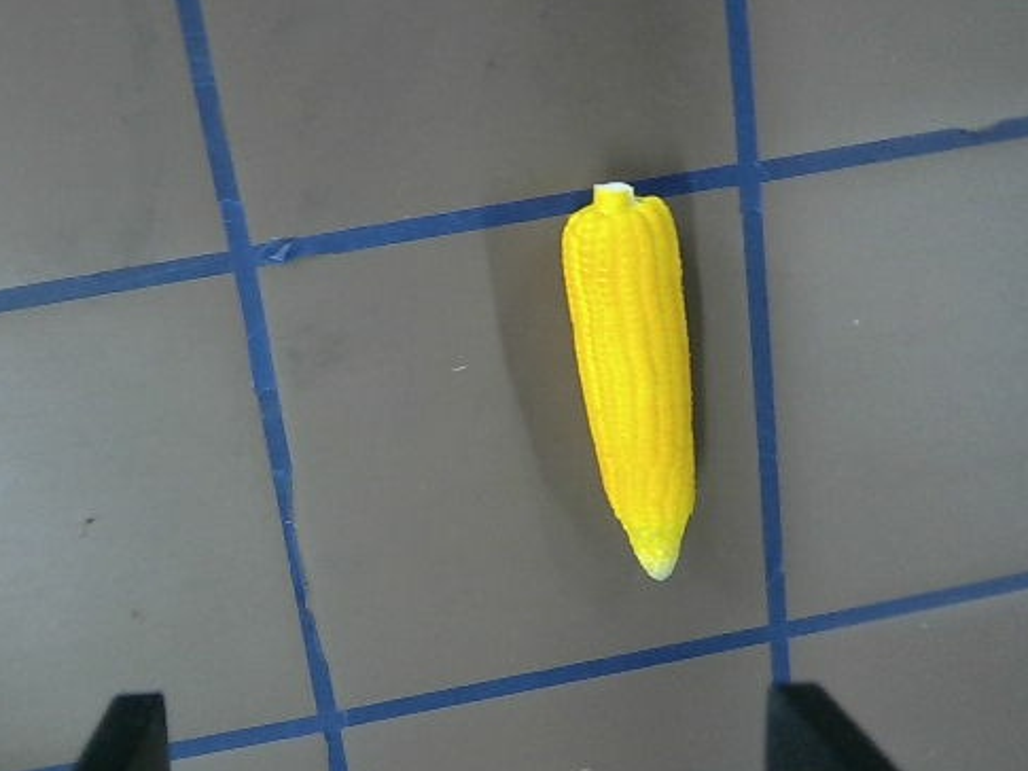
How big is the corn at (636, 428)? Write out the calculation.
True span ~ 18.3 cm
Edges: (615, 185), (650, 574)
Span in the image = sqrt((650 - 615)**2 + (574 - 185)**2) = 391 px
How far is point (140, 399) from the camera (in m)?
0.45
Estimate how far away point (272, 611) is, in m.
0.48
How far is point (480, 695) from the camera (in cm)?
50.5
